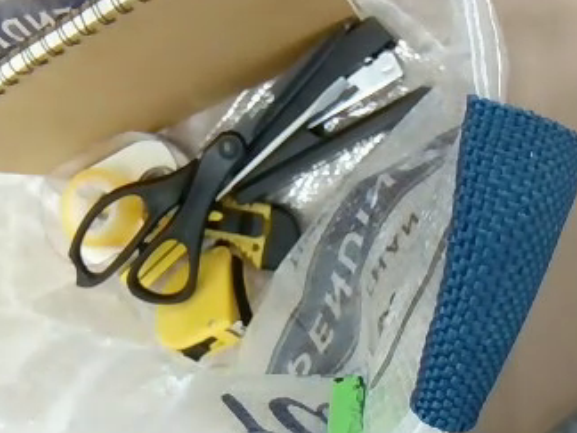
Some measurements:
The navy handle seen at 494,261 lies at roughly 10 centimetres from the camera.
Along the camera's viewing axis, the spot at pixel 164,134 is 35 centimetres out.
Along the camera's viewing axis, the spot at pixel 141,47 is 26 centimetres out.
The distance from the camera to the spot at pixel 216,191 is 32 centimetres.
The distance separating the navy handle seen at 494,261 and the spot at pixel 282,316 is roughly 17 centimetres.
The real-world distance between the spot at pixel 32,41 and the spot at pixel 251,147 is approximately 12 centimetres.
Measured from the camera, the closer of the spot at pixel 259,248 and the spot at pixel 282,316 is the spot at pixel 282,316.
